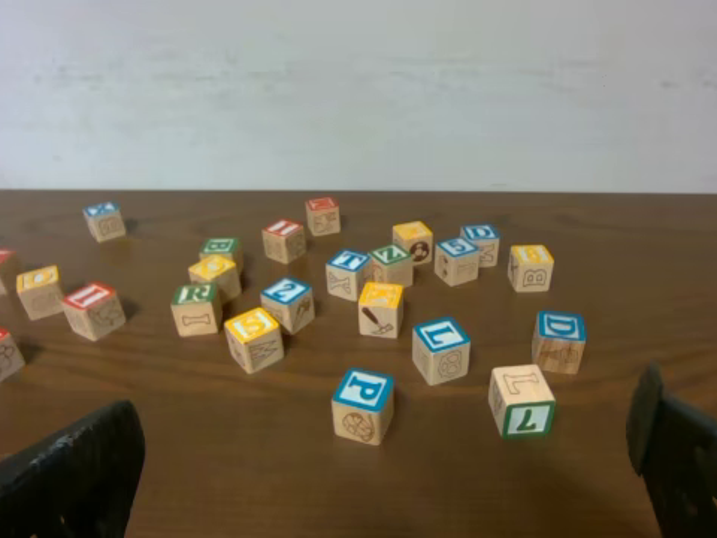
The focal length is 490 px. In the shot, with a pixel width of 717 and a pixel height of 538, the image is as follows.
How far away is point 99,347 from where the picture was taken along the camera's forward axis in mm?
385

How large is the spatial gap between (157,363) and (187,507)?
12.7 centimetres

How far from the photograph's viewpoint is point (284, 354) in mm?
367

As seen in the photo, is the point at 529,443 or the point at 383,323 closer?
the point at 529,443

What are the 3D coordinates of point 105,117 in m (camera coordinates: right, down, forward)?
(-0.312, -0.187, 0.610)

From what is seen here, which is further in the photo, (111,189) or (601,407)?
(111,189)

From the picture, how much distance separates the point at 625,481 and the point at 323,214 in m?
0.360

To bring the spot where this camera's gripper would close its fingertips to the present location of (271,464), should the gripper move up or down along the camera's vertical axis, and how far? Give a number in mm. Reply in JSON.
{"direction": "down", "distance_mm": 80}

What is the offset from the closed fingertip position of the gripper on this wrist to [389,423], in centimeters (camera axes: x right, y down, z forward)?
(1.5, 6.2, 20.8)

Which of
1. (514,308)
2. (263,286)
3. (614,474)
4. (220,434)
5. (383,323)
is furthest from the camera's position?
(263,286)

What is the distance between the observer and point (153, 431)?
1.024 feet

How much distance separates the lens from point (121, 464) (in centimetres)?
8.8

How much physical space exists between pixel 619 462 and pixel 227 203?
49.8 centimetres

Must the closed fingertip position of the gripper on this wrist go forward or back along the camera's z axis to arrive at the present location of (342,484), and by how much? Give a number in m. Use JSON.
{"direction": "forward", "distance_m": 0.178}

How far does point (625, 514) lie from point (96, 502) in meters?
0.264

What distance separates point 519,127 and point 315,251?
0.290m

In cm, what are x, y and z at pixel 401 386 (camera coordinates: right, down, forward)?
(3.0, 8.1, 33.5)

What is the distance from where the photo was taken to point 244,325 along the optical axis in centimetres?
34.9

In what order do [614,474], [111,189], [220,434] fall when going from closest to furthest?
[614,474], [220,434], [111,189]

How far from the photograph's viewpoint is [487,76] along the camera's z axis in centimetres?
54.6

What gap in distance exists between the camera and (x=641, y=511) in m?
0.249

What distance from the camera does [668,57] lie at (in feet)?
1.694

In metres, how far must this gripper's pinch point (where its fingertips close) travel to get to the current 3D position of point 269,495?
0.205

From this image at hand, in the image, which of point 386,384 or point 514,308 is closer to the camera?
point 386,384

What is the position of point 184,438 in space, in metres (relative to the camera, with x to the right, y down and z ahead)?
(-0.108, 0.105, 0.306)

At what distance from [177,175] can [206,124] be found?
85 mm

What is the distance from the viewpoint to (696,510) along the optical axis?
8.0 centimetres
